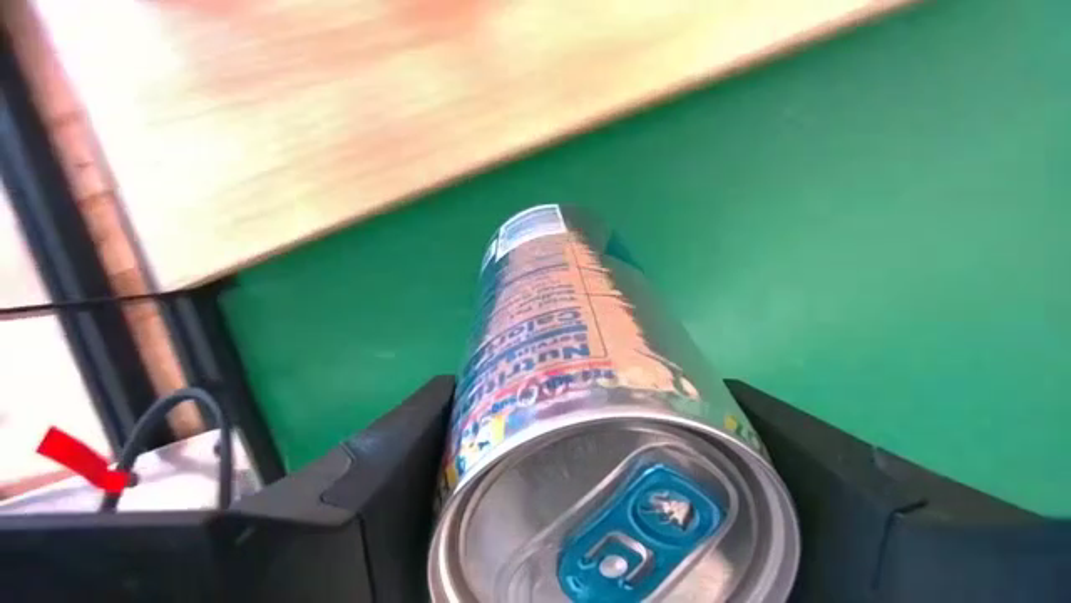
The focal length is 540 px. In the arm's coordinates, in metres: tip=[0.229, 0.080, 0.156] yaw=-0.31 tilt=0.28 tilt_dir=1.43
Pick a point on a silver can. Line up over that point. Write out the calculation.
Silver can: at (620, 503)
Spot straight below the gripper: (590, 402)
Offset right in the image ≈ 0.002 m
Offset up in the image ≈ -0.004 m
Image right, in the arm's axes = (cos(yaw), sin(yaw)) = (cos(-0.31), sin(-0.31)) = (0.952, -0.305)
Image up, in the arm's axes = (-sin(yaw), cos(yaw)) = (0.305, 0.952)
Move = offset right × image right + offset up × image up = 0.002 × (0.952, -0.305) + (-0.004) × (0.305, 0.952) = (0.001, -0.004) m
New position = tip + move = (0.229, 0.080) + (0.001, -0.004) = (0.230, 0.076) m
Distance to move = √(0.001² + (-0.004)²) = 0.004 m
Lined up before moving (within 0.02 m)? 0.004 < 0.02, so yes
